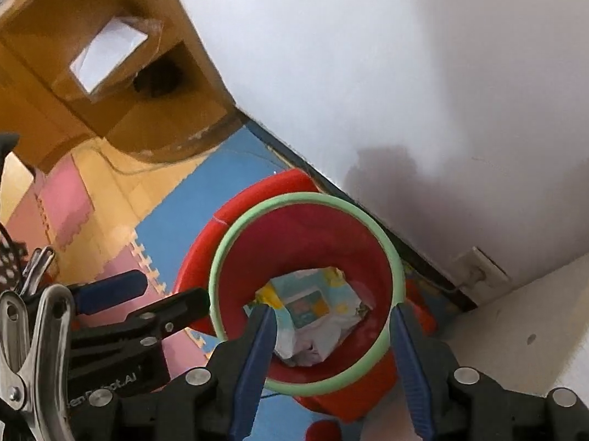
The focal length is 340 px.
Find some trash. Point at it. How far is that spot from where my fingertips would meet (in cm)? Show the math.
Where the fingertips would meet: pixel (338, 319), depth ≈ 12.9 cm
Trash: pixel (317, 309), depth ≈ 55.8 cm
Ahead = object depth − fingertip depth = 55.8 − 12.9 = 42.9 cm
Right of the fingertips ≈ -3.1 cm
Down from the fingertips ≈ 10.3 cm
Straight-line distance = √(ahead² + right² + down²) = √(42.9² + (-3.1)² + 10.3²) = 44.2 cm
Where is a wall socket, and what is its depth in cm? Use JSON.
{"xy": [482, 279], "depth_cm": 54.6}
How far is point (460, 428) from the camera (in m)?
0.062
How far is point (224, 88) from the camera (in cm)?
89.0
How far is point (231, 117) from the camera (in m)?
1.004
